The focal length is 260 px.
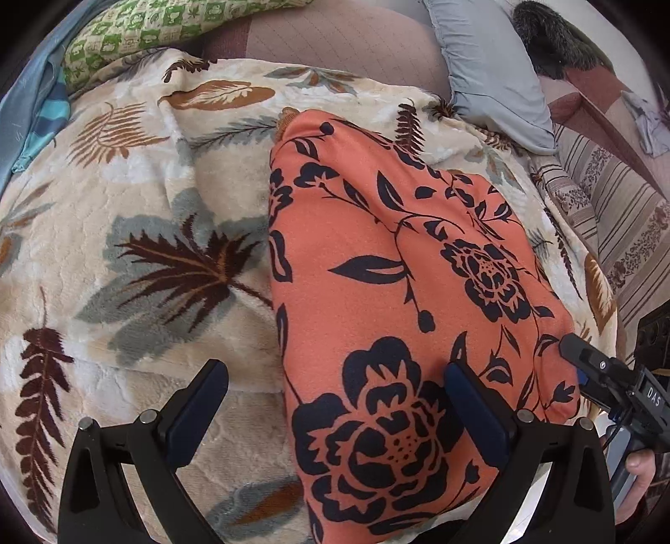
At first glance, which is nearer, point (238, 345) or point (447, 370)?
point (447, 370)

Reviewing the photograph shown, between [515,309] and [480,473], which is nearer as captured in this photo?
[480,473]

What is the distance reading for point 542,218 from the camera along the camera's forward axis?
1.193 ft

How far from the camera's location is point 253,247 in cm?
16.9

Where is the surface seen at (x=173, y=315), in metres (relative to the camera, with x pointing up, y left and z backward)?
(-0.016, 0.093, -0.128)

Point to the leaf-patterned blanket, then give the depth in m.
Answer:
(138,260), 0.137 m

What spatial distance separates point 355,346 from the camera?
97 millimetres

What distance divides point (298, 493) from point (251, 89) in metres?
0.441

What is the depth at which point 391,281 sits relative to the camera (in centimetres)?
11.3

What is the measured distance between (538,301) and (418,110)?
374mm

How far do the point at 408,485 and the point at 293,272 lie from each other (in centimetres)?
10.5

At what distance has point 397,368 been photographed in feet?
0.318

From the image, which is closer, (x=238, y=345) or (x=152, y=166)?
(x=238, y=345)

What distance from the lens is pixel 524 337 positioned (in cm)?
13.5

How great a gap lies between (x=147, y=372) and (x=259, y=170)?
0.599 feet

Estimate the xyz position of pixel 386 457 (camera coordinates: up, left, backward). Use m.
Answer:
(-0.065, -0.020, -0.082)

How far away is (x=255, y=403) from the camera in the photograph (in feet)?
0.400

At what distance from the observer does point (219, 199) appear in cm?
17.9
